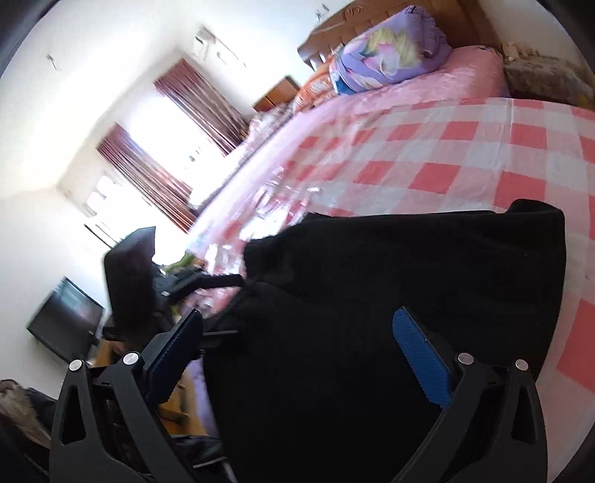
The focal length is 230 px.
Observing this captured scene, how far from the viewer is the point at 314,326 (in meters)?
0.170

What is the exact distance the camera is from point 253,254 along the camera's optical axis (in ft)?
0.886

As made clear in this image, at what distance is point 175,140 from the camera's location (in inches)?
134.91

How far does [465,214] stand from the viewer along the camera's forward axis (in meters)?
0.143

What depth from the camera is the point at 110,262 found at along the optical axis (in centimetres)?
15.2

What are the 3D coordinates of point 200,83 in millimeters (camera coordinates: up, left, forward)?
(3027, 1803, 3195)

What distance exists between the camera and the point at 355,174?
364mm

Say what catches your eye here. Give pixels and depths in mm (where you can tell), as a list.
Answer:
- pillow [391,55]
- black screen [63,319]
- pants [388,314]: 143 mm

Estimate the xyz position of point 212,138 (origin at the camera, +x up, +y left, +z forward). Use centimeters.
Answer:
(196.6, 155.6, 367.4)

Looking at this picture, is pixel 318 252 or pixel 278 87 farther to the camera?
pixel 278 87

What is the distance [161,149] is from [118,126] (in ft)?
3.395

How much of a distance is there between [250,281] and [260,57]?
3154mm

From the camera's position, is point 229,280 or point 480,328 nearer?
point 480,328

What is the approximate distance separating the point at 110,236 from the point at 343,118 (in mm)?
4181

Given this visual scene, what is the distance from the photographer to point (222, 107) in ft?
11.614

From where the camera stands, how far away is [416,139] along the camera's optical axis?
0.997 ft

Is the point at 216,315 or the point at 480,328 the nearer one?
the point at 480,328

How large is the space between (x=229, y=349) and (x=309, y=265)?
111 mm
